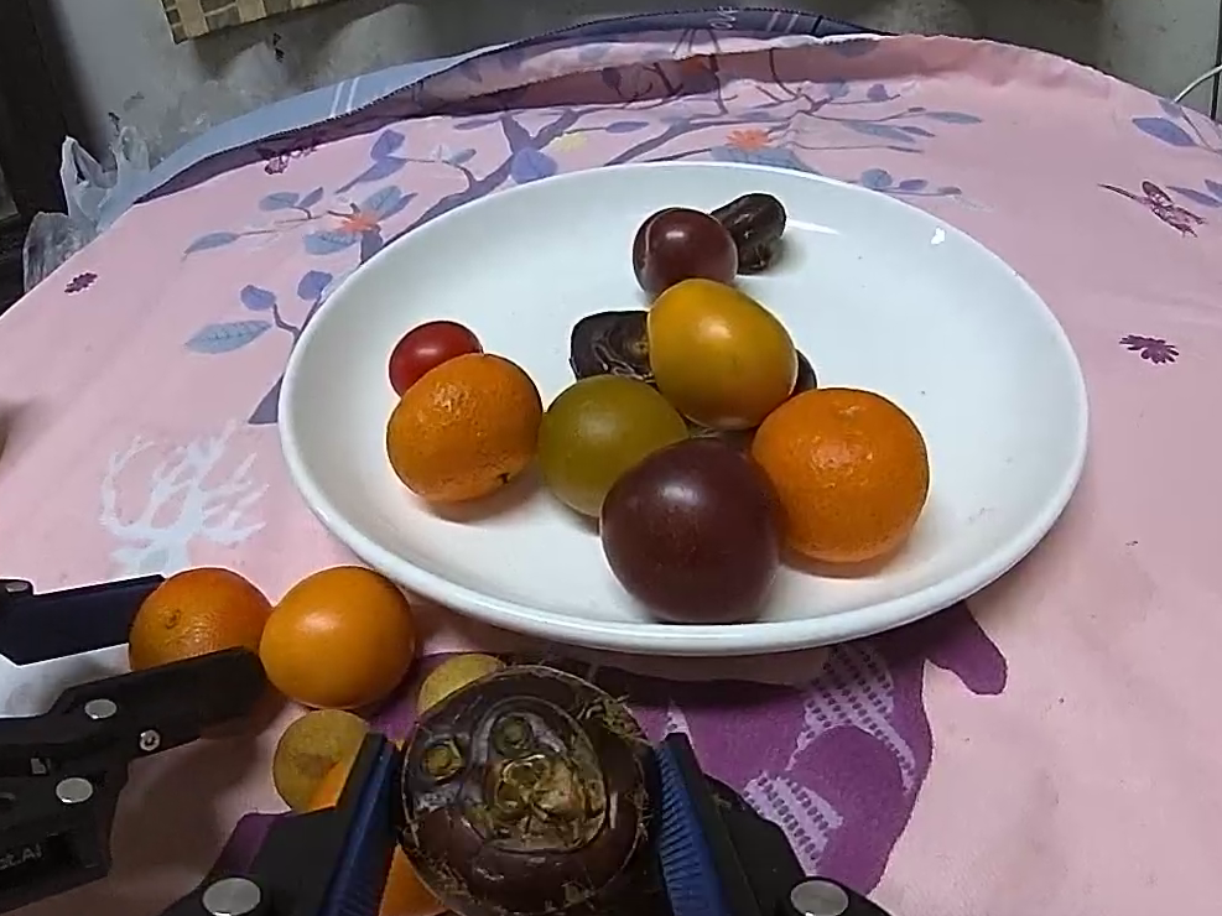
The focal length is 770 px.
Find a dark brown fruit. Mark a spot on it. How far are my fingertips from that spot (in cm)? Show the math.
Where the fingertips would meet: at (534, 772), depth ≈ 12.9 cm
Dark brown fruit: at (692, 520), depth ≈ 15.5 cm
Ahead = object depth - fingertip depth = 15.5 - 12.9 = 2.6 cm
Right of the fingertips ≈ 3.3 cm
Down from the fingertips ≈ -4.5 cm
Total distance = √(ahead² + right² + down²) = √(2.6² + 3.3² + (-4.5)²) = 6.2 cm
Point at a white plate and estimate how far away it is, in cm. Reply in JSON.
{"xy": [905, 308], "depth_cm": 24.9}
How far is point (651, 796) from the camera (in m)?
0.108
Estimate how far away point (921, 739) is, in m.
0.155
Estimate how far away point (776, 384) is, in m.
0.180
